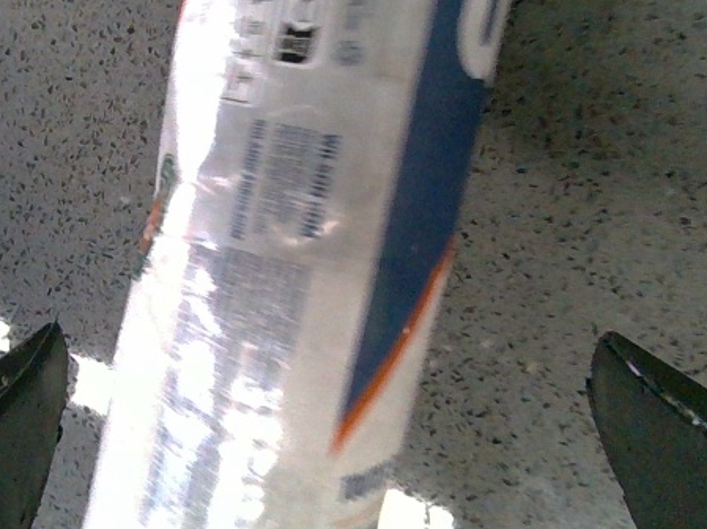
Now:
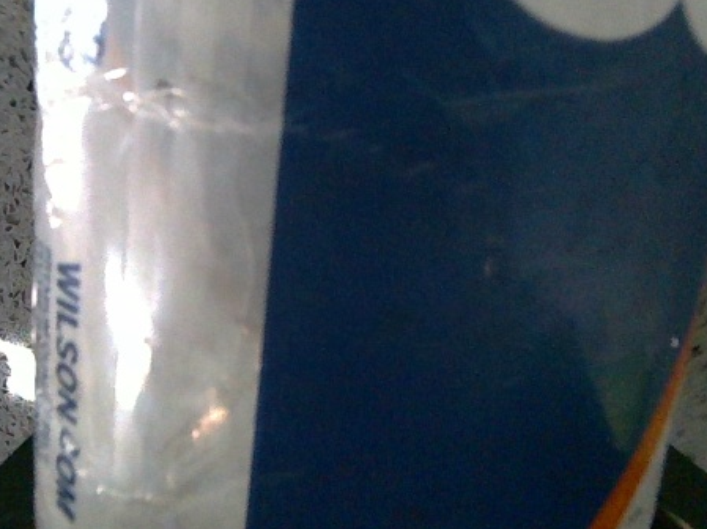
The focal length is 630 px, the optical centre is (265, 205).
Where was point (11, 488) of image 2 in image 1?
on the gripper
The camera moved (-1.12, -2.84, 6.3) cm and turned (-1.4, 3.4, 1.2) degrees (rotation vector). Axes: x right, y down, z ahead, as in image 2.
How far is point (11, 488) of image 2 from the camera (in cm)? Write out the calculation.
In image 1: it moves with the camera, so can't triangulate
Estimated depth ≈ 6.4 cm
